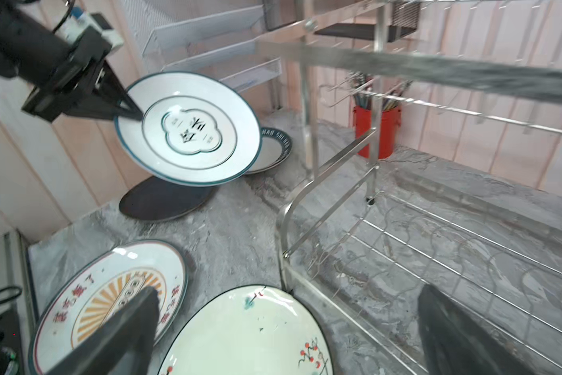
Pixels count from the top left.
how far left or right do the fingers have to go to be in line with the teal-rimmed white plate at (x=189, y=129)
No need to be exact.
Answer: left: 0.14 m
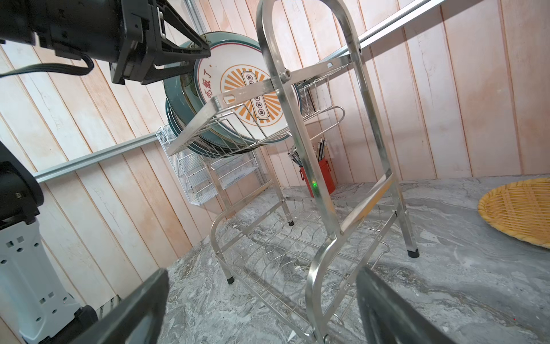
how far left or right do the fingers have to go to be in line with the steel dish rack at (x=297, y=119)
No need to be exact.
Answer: right: 0.04 m
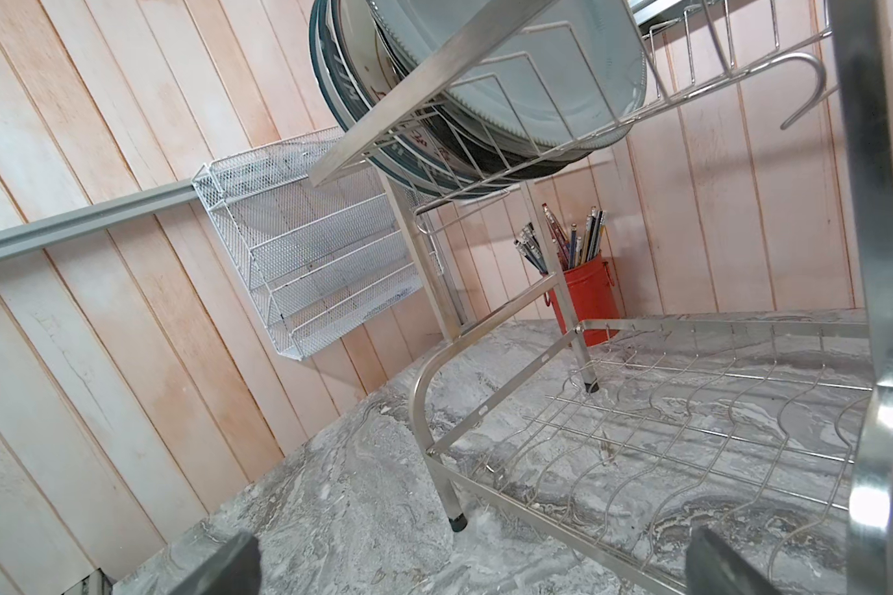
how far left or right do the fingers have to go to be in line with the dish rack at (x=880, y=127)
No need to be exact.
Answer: right: 0.14 m
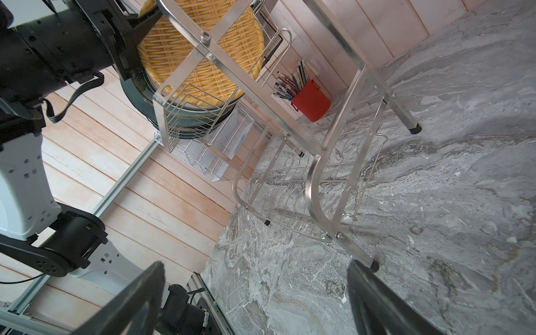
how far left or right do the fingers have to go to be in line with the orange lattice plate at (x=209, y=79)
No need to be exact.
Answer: left: 0.07 m
